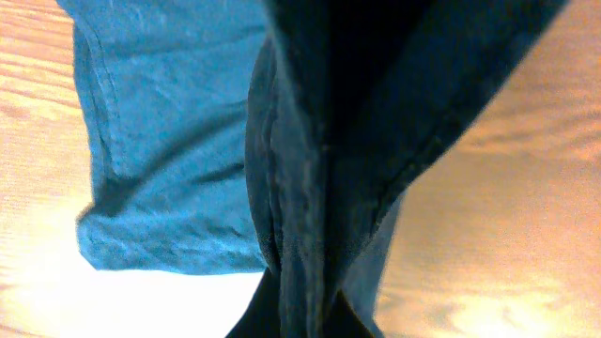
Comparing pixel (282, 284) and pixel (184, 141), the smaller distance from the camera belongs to pixel (282, 284).
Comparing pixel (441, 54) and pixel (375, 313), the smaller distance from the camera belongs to pixel (441, 54).
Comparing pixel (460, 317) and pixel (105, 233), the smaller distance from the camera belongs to pixel (105, 233).
